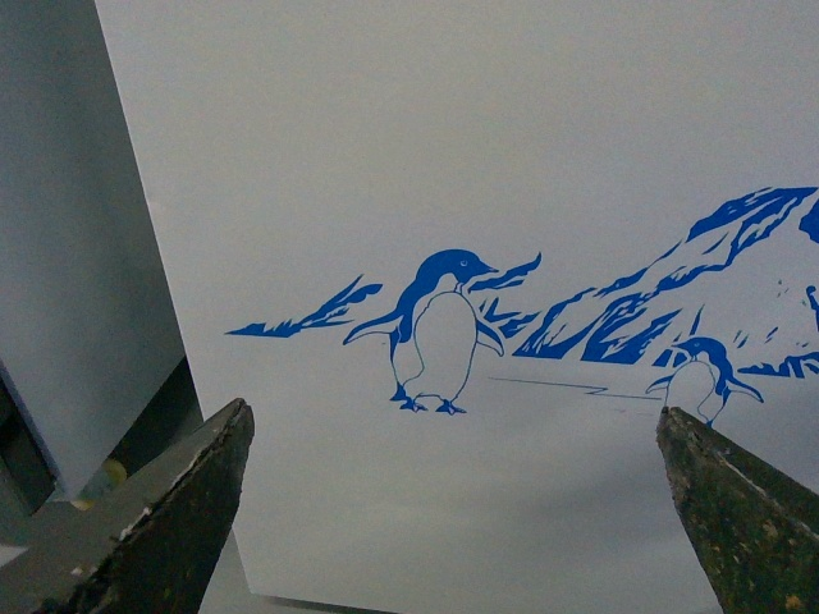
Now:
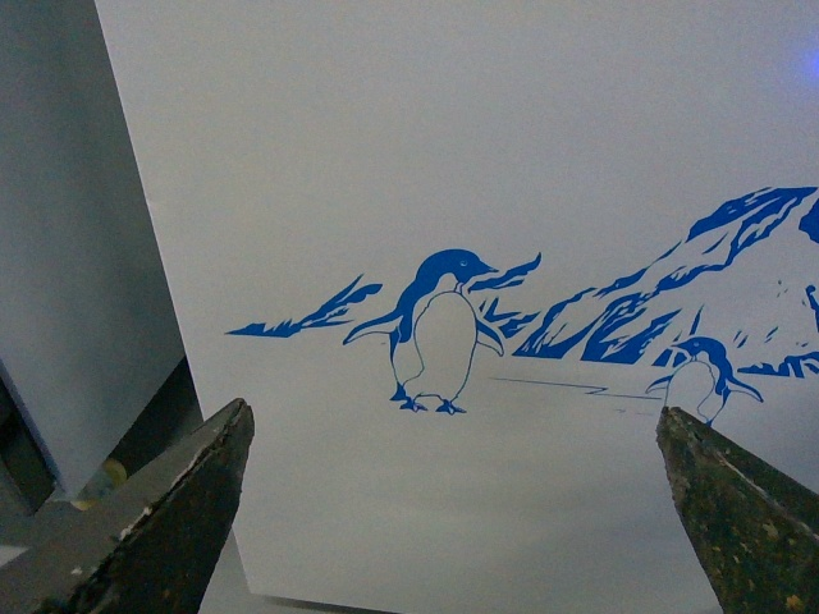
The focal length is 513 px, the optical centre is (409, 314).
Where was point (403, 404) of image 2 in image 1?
[403, 404]
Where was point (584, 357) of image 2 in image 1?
[584, 357]
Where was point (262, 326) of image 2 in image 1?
[262, 327]
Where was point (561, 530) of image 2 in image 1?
[561, 529]
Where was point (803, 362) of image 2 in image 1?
[803, 362]
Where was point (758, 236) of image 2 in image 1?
[758, 236]
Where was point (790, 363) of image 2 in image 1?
[790, 364]
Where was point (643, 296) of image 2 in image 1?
[643, 296]
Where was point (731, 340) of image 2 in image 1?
[731, 341]
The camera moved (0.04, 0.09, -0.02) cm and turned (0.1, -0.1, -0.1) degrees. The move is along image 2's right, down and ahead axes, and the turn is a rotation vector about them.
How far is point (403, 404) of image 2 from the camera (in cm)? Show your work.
Same point in image 1: (403, 404)
Lens distortion: small
Without the rotation = (403, 404) rotated by (-0.1, 0.1, 0.1) degrees = (404, 405)
Parallax in x = 404 - 403 = 1 px, too small to triangulate
Depth by eye ≈ 36.4 cm
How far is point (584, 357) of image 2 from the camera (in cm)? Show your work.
Same point in image 1: (584, 357)
Lens distortion: small
Without the rotation = (584, 357) rotated by (-0.1, 0.1, 0.1) degrees = (585, 358)
Parallax in x = 585 - 584 = 1 px, too small to triangulate
Depth by eye ≈ 33.0 cm
